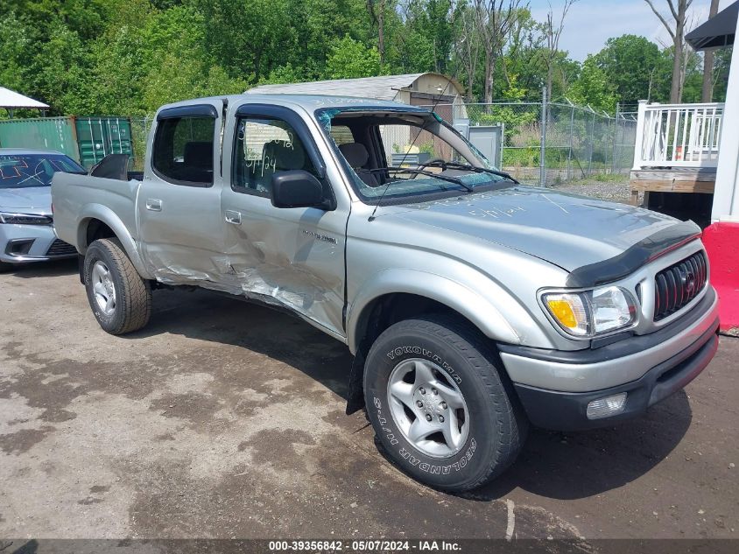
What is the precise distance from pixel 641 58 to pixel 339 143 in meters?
88.4

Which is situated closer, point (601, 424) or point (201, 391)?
point (601, 424)

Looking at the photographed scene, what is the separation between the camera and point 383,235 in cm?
319

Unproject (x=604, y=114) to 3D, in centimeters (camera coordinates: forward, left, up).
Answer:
(1968, -765, 530)

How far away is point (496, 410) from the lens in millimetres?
2735

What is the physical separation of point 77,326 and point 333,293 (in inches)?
139

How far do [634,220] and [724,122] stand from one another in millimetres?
4299

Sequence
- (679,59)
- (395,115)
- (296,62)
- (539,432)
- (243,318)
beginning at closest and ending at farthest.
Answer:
(539,432) < (395,115) < (243,318) < (679,59) < (296,62)

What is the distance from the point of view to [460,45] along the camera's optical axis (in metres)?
48.2

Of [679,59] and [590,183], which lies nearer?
[590,183]

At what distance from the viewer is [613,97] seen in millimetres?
53172

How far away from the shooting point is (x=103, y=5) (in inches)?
1524

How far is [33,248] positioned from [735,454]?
7.65 m

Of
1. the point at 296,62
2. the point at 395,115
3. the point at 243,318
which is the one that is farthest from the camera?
the point at 296,62

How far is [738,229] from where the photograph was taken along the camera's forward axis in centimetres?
546

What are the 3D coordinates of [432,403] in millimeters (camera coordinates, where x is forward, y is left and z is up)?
(3047, -320, -636)

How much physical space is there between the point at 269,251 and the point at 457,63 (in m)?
49.9

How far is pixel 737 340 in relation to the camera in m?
5.24

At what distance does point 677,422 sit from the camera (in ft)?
12.6

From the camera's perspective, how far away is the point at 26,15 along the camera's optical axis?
34079 mm

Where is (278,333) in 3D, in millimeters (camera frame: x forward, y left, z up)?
(5550, 841, -515)

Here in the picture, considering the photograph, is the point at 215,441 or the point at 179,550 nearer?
the point at 179,550

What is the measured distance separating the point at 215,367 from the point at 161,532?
80.7 inches
